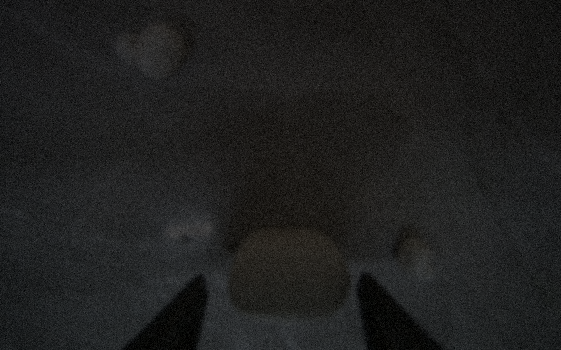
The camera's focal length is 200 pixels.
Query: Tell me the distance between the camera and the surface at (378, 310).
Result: 71 mm
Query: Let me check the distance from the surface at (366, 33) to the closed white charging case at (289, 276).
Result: 114 mm
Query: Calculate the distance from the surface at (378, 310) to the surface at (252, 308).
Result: 55 mm
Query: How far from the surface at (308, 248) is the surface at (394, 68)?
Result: 93 mm
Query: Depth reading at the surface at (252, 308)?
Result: 93 mm
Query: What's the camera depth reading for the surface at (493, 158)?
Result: 113 mm
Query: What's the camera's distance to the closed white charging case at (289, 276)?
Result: 91 mm
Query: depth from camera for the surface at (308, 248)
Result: 91 mm
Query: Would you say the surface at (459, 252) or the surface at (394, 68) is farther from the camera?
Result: the surface at (459, 252)
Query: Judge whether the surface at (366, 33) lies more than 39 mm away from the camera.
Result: yep
